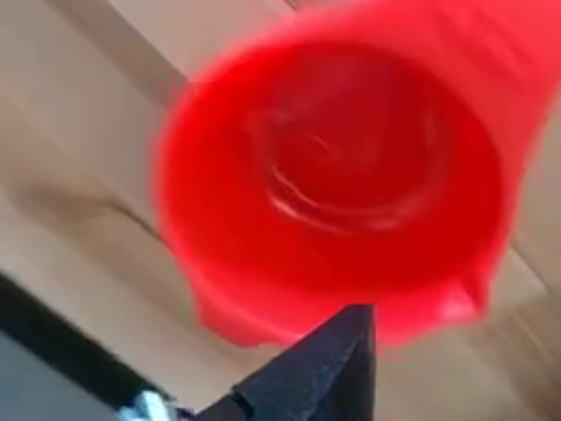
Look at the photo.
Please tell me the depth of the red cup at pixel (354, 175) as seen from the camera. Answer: 17.6 centimetres
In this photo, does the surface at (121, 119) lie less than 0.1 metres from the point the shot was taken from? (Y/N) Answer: N
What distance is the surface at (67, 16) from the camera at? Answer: 20.1 centimetres
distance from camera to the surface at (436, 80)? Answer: 14.0 centimetres
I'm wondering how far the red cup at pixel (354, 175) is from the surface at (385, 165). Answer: 0.8 centimetres
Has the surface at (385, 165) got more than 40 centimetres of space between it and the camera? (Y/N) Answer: N
